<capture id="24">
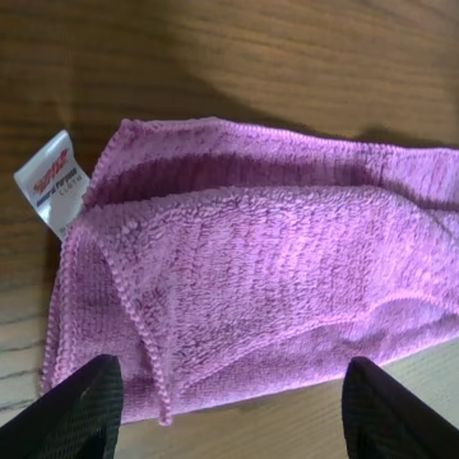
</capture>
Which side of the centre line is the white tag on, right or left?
Left.
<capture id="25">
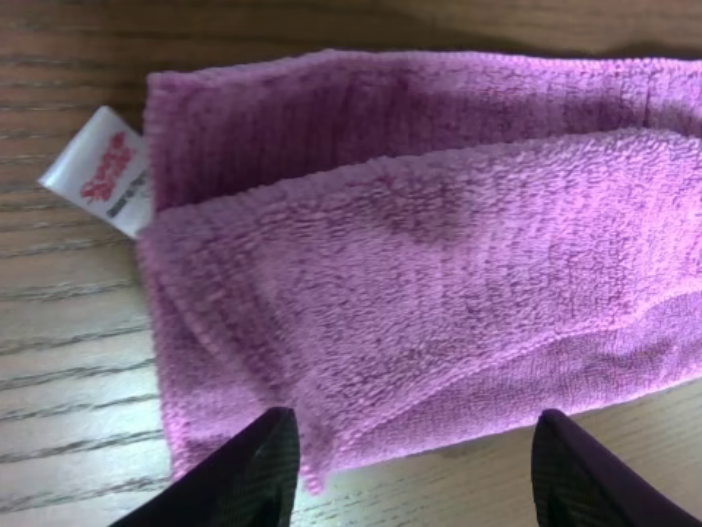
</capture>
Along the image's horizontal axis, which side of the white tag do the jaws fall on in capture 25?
Right.
